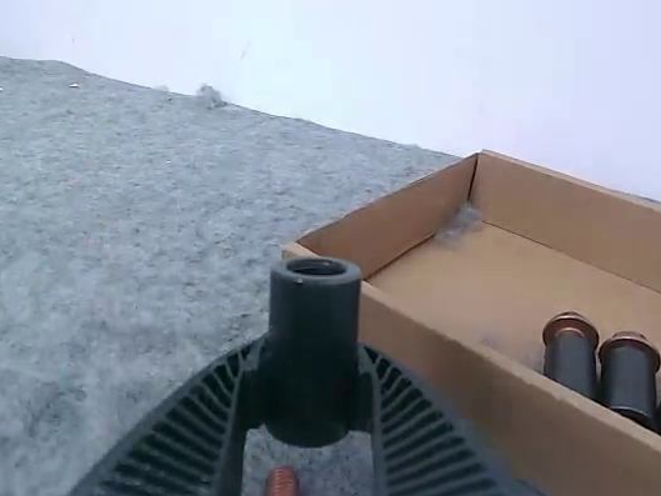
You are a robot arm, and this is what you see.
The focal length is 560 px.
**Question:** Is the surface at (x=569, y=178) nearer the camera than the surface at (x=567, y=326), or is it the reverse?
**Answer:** The surface at (x=567, y=326).

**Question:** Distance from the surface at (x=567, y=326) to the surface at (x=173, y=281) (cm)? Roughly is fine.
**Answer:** Approximately 17 cm.

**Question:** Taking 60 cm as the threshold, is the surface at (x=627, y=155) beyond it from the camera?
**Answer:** No.

